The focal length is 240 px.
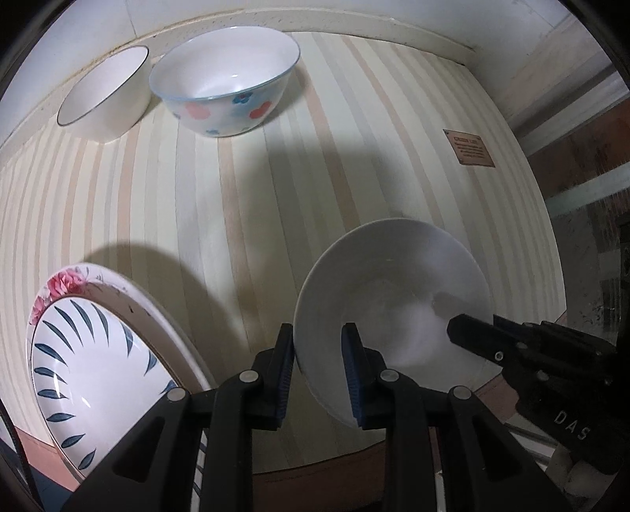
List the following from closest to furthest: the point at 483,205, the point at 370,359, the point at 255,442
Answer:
the point at 370,359 → the point at 255,442 → the point at 483,205

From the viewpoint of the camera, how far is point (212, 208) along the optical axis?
0.515 feet

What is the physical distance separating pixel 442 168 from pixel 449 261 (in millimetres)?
131

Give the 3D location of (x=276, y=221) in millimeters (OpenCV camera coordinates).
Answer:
(-29, -32, 164)

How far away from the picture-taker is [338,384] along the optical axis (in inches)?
4.80

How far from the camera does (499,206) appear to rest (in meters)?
0.210

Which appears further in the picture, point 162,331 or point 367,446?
point 367,446

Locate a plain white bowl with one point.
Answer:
(104, 94)

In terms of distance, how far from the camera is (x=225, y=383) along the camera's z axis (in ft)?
0.234

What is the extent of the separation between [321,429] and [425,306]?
11.5cm

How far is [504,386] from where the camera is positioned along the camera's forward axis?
179mm

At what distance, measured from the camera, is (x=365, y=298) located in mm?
145

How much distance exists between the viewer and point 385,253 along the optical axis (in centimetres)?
13.1

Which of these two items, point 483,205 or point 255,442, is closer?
point 255,442

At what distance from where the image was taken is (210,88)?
0.557 feet

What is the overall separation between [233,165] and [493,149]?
311mm

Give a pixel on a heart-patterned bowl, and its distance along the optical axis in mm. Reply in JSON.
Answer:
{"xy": [225, 86], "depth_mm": 172}

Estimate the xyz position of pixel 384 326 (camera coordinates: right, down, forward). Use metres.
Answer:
(0.043, 0.038, 0.148)

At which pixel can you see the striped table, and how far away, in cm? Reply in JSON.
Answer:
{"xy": [236, 204], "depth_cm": 16.0}

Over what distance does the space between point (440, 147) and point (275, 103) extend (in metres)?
0.168
